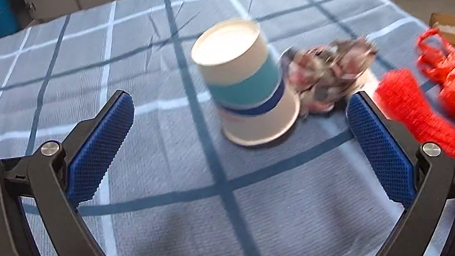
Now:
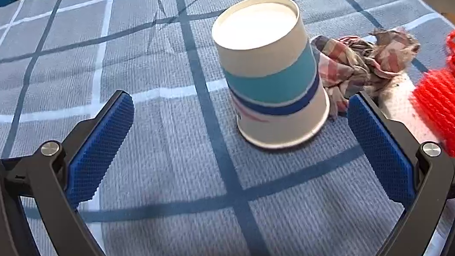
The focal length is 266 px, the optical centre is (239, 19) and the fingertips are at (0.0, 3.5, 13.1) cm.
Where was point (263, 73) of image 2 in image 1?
[233, 82]
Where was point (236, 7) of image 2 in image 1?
[210, 30]
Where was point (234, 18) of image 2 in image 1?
[209, 40]
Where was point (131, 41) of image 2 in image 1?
[131, 62]
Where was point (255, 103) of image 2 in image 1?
[231, 107]
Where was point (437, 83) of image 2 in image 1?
[398, 82]
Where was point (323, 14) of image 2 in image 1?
[300, 28]
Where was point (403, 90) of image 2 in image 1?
[370, 90]
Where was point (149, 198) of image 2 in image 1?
[150, 191]
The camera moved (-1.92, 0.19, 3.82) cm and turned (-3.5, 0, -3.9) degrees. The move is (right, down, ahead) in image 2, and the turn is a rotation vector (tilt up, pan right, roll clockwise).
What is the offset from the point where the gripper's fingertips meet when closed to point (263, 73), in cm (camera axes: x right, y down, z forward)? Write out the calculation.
In image 1: (233, 82)
Lens distortion: small
Without the rotation = (233, 82) rotated by (3.5, 0, 3.9) degrees = (229, 65)
Disparity in x = 229 - 263 = -34 px
Pixels from centre = 229 - 239 = -10 px
Depth = (focal length * move right - pixels from centre * move ahead) / disparity = (266 * (-1.92) - (-10) * 3.82) / (-34) = (-510.72 - (-38.2)) / (-34) = -472.52 / (-34) = 13.9 cm
Right of the camera = (x - centre x) * depth / focal length = (263 - 239) * 13.9 / 266 = 1.3 cm
Down from the camera = (y - centre y) * depth / focal length = (73 - 19) * 13.9 / 266 = 2.8 cm
Offset = (right, down, depth) - fingertips = (1.3, 2.8, 13.9) - (0.0, 3.5, 13.1) = (1.3, -0.7, 0.8) cm
Would closing now pinch that exact spot? maybe
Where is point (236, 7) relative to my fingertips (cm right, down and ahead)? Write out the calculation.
In image 1: (210, 30)
Lens distortion: small
Without the rotation = (210, 30) rotated by (3.5, 0, 3.9) degrees = (210, 12)
Disparity in x = 210 - 236 = -26 px
Pixels from centre = 210 - 239 = -29 px
Depth = (focal length * move right - pixels from centre * move ahead) / disparity = (266 * (-1.92) - (-29) * 3.82) / (-26) = (-510.72 - (-110.78)) / (-26) = -399.94 / (-26) = 15.4 cm
Right of the camera = (x - centre x) * depth / focal length = (236 - 239) * 15.4 / 266 = -0.2 cm
Down from the camera = (y - centre y) * depth / focal length = (7 - 19) * 15.4 / 266 = -0.7 cm
Offset = (right, down, depth) - fingertips = (-0.2, -0.7, 15.4) - (0.0, 3.5, 13.1) = (-0.2, -4.2, 2.3) cm
Would closing now pinch that exact spot? no
